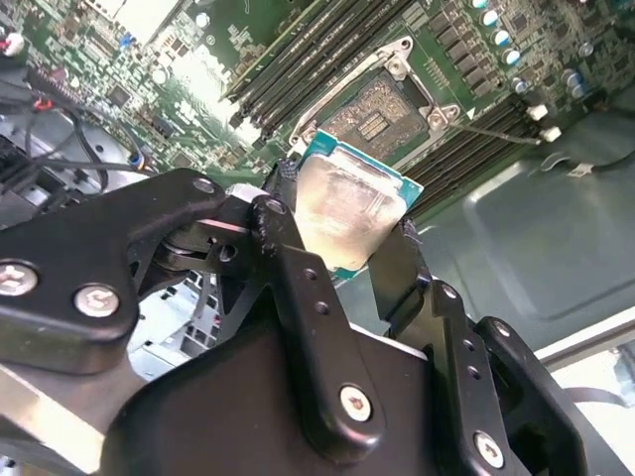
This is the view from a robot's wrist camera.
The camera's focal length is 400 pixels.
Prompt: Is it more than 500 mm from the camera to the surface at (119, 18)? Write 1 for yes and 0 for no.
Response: 0

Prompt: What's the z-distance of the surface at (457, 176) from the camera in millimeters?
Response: about 291 mm

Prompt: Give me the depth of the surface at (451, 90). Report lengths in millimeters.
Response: about 257 mm

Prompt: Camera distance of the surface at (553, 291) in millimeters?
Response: about 207 mm

